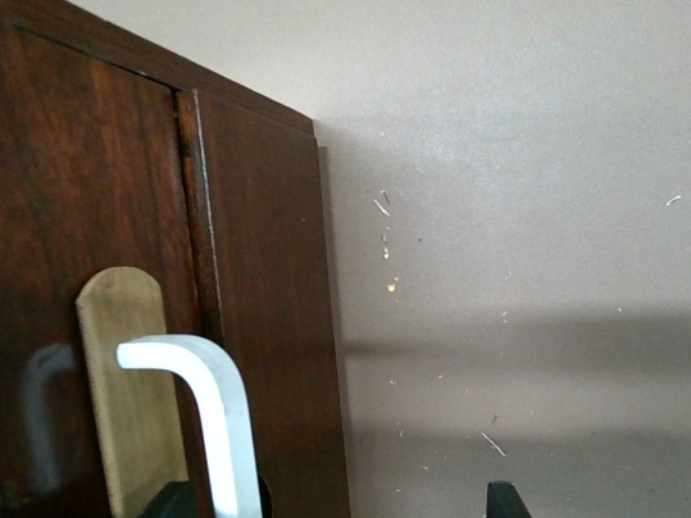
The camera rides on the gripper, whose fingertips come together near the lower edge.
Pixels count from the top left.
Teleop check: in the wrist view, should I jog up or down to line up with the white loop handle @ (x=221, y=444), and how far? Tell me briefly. About 29 mm up.
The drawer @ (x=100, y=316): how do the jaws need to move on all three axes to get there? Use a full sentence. Move the gripper 62 mm to the left, 63 mm up and 27 mm back.
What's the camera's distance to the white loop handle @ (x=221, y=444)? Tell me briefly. Depth: 132 mm.
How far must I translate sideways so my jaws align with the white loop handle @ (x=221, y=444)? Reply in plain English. 30 mm to the left to line up with the white loop handle @ (x=221, y=444).
